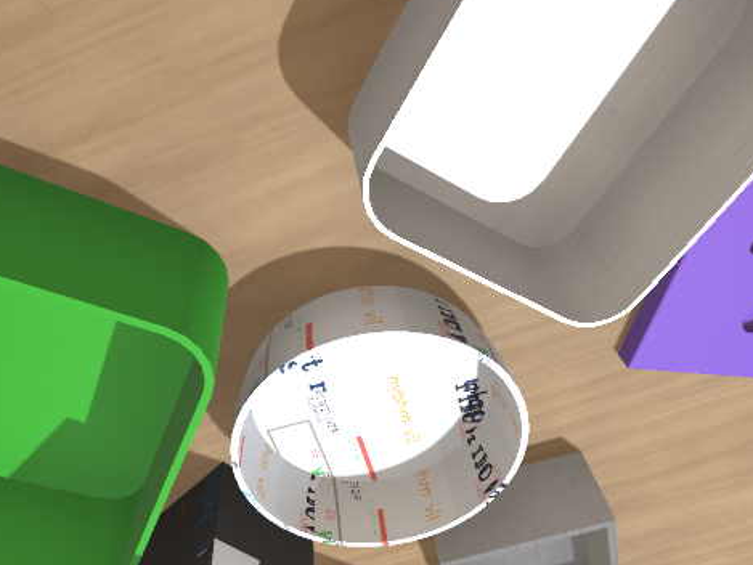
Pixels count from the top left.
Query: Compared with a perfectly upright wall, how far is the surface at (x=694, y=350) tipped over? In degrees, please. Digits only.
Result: 90
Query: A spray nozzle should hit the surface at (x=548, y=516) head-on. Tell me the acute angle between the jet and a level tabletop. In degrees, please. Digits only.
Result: 0
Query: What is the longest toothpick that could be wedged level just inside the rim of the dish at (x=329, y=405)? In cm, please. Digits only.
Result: 12.1
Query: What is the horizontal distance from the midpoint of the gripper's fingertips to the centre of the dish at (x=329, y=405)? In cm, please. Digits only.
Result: 11.3
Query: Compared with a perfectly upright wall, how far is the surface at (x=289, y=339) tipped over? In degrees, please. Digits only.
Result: 4
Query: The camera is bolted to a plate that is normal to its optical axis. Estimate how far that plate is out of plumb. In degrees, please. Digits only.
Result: 59
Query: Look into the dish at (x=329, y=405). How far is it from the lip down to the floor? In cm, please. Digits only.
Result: 3.6
